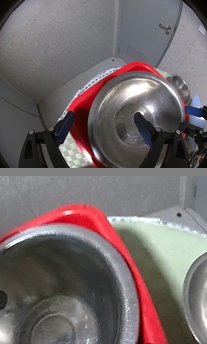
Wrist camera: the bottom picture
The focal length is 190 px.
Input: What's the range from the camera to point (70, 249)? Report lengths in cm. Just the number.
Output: 16.2
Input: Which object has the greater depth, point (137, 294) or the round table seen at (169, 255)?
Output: round table seen at (169, 255)
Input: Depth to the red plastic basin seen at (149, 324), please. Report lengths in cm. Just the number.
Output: 10.8
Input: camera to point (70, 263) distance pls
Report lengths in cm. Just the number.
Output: 17.0
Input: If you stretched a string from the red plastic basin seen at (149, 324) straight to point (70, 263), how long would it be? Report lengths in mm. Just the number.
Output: 91
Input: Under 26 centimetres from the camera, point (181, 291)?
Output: yes
